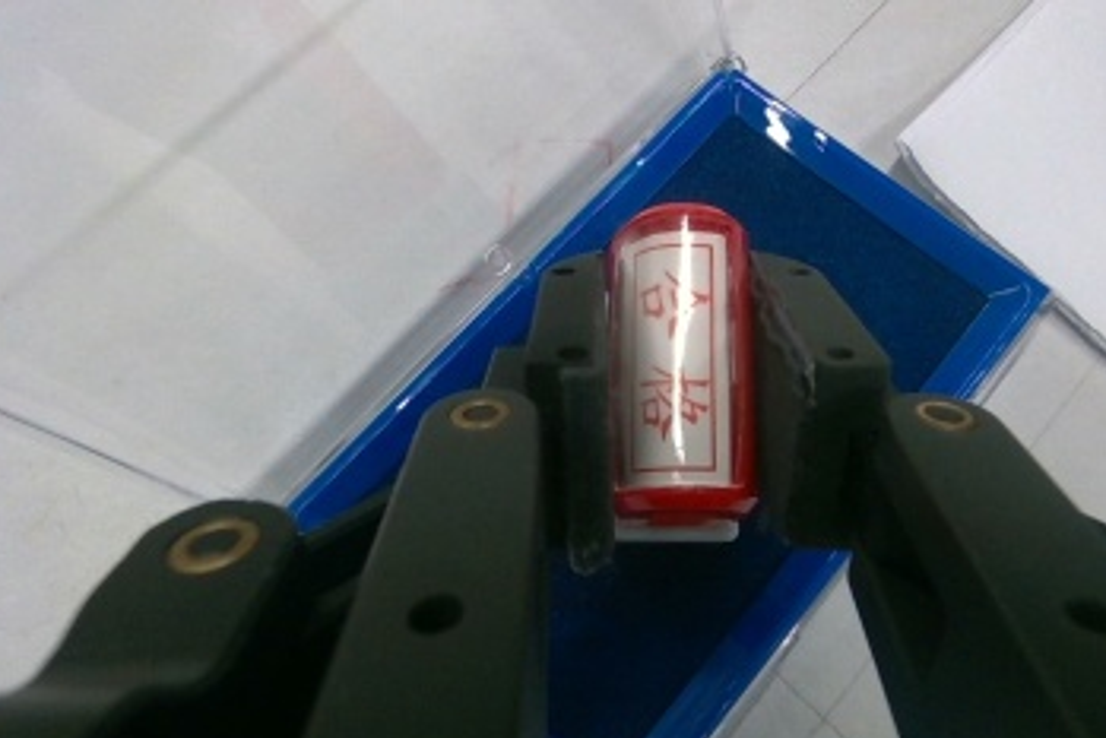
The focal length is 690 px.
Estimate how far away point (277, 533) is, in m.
0.06
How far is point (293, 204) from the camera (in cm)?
16.1
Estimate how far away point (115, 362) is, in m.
0.15
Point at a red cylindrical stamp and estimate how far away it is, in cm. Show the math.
Position in the image: (679, 302)
Endpoints: (678, 204), (686, 533)
Size in pixels = √((686 - 678)² + (533 - 204)²) = 329 px
True size ≈ 5.1 cm
Distance from the camera = focal length × true size / size in pixels = 690 × 5.1 / 329 = 10.7 cm
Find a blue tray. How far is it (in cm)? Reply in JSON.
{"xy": [670, 625], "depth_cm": 12.0}
